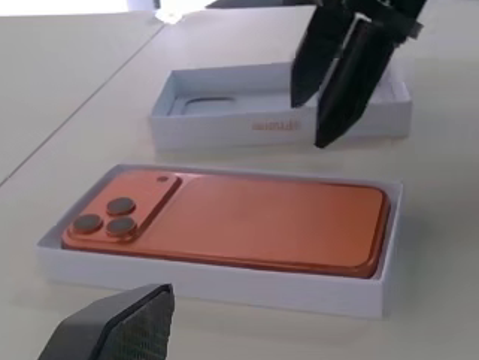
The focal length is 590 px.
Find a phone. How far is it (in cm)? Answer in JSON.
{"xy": [230, 220], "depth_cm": 28.9}
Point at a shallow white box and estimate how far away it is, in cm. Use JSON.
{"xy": [284, 290], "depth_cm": 25.9}
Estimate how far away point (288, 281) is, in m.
0.255
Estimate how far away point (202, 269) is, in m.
0.264
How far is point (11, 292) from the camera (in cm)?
29.1
